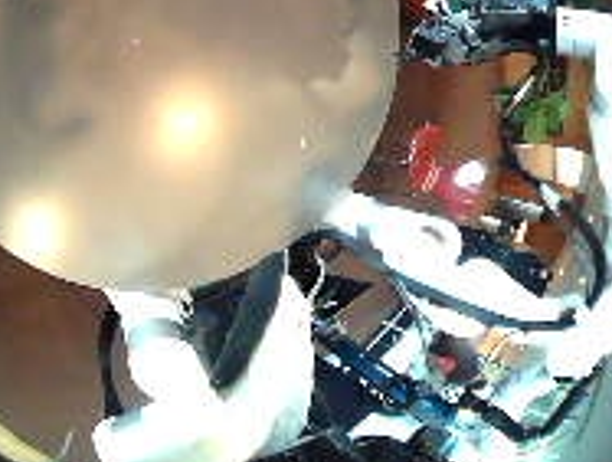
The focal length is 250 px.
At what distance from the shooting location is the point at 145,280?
0.334 meters

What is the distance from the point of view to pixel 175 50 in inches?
8.80

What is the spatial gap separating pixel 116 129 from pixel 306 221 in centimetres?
35.4

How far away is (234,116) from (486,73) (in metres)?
4.678

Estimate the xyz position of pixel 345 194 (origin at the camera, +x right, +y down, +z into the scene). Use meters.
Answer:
(0.085, -0.075, 0.534)

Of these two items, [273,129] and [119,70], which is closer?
[119,70]

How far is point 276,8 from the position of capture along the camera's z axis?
26.7 centimetres

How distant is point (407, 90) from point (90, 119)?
2.138 metres

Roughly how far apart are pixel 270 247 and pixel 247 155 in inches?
6.93

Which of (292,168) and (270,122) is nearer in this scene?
(270,122)

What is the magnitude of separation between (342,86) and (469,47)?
0.795ft

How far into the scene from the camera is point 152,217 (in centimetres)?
30.4

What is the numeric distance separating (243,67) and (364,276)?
93.34 inches

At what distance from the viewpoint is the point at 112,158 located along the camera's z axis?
241 mm

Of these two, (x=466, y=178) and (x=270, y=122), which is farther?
(x=466, y=178)

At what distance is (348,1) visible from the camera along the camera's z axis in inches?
13.00

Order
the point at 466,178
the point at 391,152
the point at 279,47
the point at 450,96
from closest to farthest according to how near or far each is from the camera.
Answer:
the point at 279,47 → the point at 466,178 → the point at 391,152 → the point at 450,96

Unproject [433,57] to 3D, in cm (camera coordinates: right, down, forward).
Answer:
(21.5, -26.6, 30.5)

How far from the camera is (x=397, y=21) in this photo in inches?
16.83

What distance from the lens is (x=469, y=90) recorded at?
259.6 centimetres

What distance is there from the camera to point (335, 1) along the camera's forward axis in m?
0.316

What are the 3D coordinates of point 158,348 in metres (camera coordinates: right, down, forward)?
(-0.177, 0.159, 0.280)

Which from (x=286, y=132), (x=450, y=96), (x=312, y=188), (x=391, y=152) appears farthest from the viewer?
(x=450, y=96)
